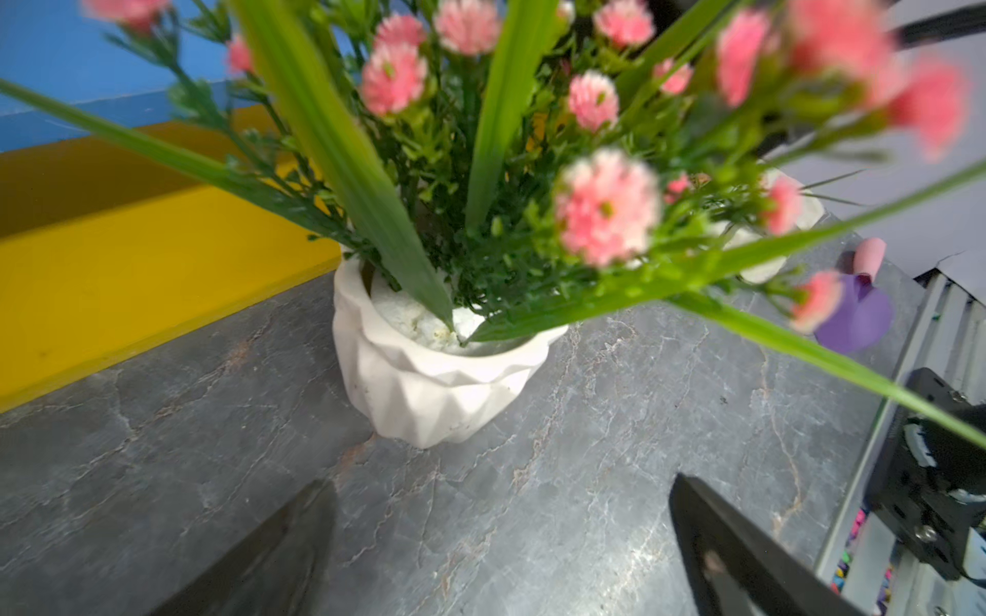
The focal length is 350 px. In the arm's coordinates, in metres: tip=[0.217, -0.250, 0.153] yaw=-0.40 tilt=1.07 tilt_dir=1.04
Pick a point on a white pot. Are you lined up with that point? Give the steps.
White pot: at (426, 394)
Spot straight below the gripper: (444, 527)
Offset right in the image ≈ -0.022 m
Offset up in the image ≈ 0.027 m
Image right, in the arm's axes = (cos(yaw), sin(yaw)) = (cos(-0.40), sin(-0.40)) = (0.921, -0.389)
Image up, in the arm's axes = (-sin(yaw), cos(yaw)) = (0.389, 0.921)
Move = offset right · image right + offset up · image up = -0.022 · (0.921, -0.389) + 0.027 · (0.389, 0.921) = (-0.010, 0.033) m
Goal = tip + move = (0.217, -0.250) + (-0.010, 0.033) = (0.207, -0.217) m
Length of the move = √((-0.010)² + 0.033²) = 0.034 m
Lined up (within 0.02 m)? 0.034 ≥ 0.02, so no
